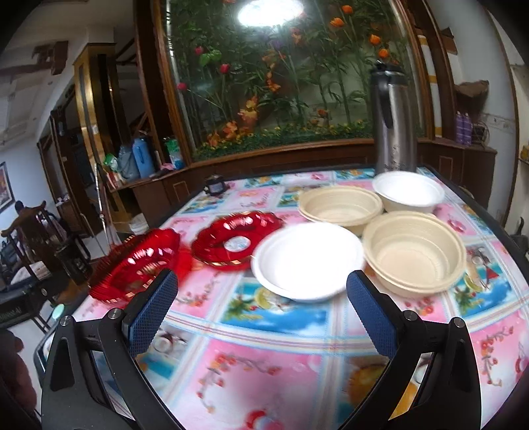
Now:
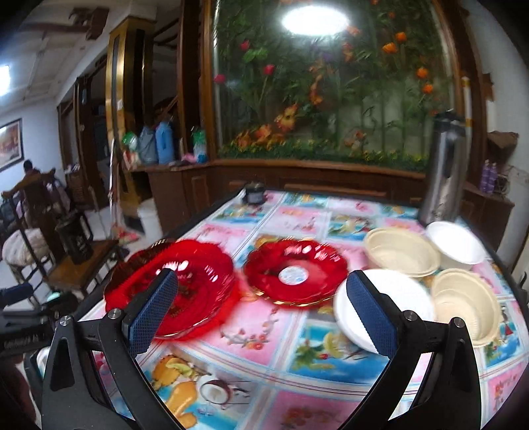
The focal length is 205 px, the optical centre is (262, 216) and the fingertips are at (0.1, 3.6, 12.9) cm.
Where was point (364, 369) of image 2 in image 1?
[291, 320]
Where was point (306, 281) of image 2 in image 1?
[248, 247]
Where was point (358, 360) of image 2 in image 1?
[287, 310]
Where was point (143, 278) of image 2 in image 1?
[122, 269]
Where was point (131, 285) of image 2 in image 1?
[112, 278]
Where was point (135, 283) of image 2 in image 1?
[116, 276]
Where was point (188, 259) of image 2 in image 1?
[153, 246]
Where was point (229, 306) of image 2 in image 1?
[181, 276]
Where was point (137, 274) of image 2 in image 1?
[117, 268]
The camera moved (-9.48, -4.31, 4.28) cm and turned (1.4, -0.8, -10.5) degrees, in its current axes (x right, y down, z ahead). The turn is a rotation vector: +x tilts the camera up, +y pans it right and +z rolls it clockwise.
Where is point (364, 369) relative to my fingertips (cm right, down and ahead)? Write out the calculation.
Match in image 1: (291, 320)
Lens distortion: too large to triangulate
Depth ~ 15.0 cm
Right of the camera ~ 10.9 cm
Down from the camera ~ 16.4 cm
From the fingertips = (right, down, depth) - fingertips = (10.9, 16.4, 15.0) - (0.1, 3.6, 12.9) = (10.8, 12.8, 2.1) cm
Between the fingers? no
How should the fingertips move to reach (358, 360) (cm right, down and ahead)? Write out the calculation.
Match in image 1: (287, 310)
Lens distortion: too large to triangulate
Depth ~ 16.3 cm
Right of the camera ~ 10.6 cm
Down from the camera ~ 15.7 cm
From the fingertips = (right, down, depth) - fingertips = (10.6, 15.7, 16.3) - (0.1, 3.6, 12.9) = (10.5, 12.1, 3.4) cm
Between the fingers? no
